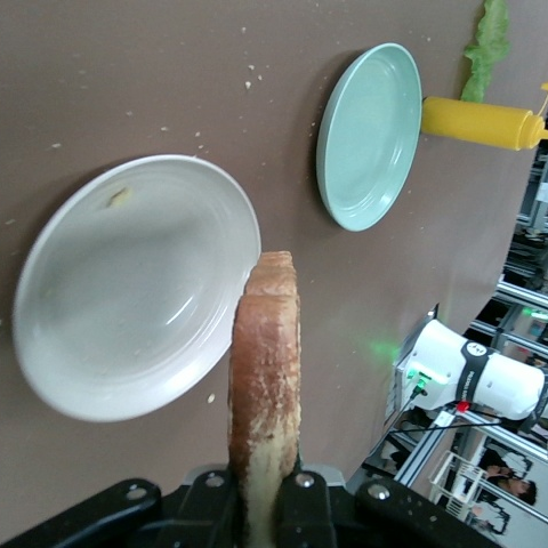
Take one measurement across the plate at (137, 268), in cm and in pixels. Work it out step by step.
True span: about 19.2 cm
Edge pixels: (88, 419), (176, 155)
Span in pixels = sqrt((176 - 88)^2 + (419 - 155)^2) = 278 px
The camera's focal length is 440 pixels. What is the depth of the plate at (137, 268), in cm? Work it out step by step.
Distance from the camera = focal length * true span / span in pixels = 440 * 19.2 / 278 = 30.4 cm
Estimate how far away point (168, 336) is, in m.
0.355
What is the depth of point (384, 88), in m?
0.492
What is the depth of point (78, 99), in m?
0.255
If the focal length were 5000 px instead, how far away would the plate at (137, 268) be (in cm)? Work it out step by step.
Distance from the camera = focal length * true span / span in pixels = 5000 * 19.2 / 278 = 345.3 cm
